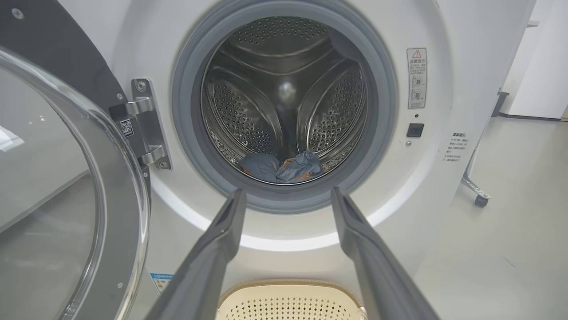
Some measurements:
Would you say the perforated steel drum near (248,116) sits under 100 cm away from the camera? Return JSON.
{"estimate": true}
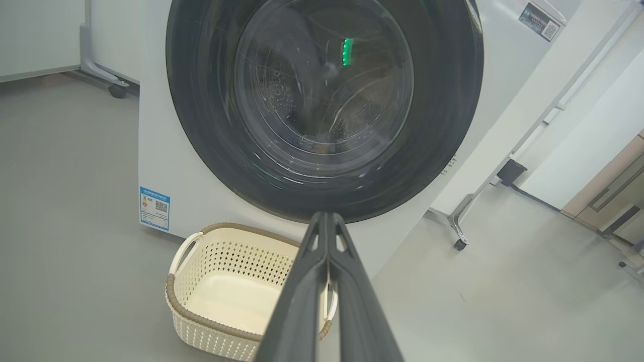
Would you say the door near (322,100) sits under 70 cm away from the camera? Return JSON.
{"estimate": true}
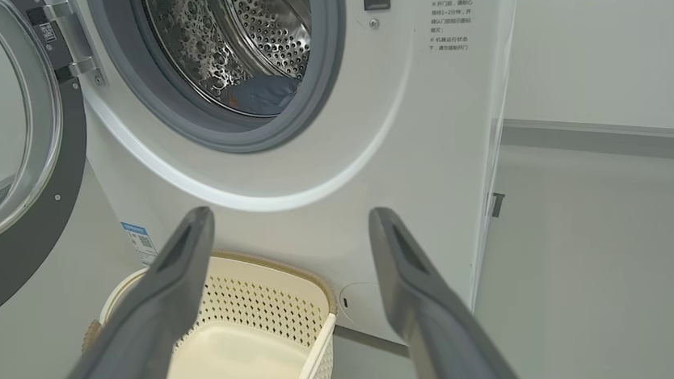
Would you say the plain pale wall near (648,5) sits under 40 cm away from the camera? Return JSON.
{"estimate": false}
